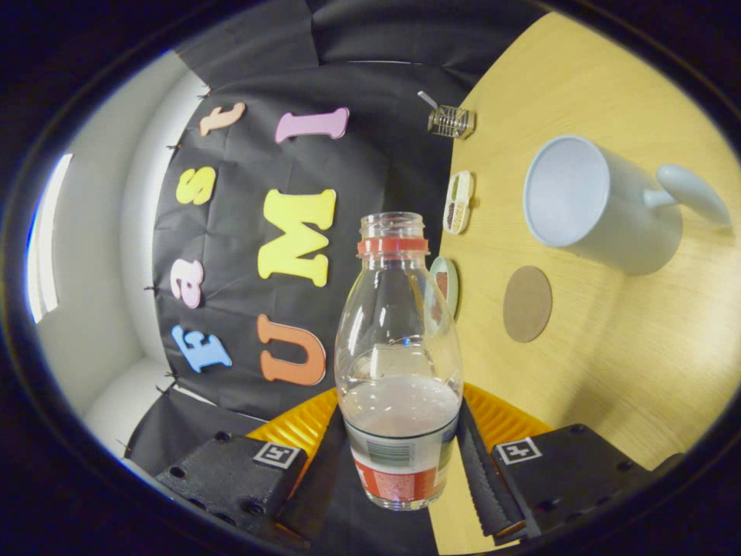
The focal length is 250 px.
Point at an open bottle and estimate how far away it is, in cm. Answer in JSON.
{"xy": [399, 363], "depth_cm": 9.7}
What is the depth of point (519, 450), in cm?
6.1
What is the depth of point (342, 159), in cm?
72.5
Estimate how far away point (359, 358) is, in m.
0.10
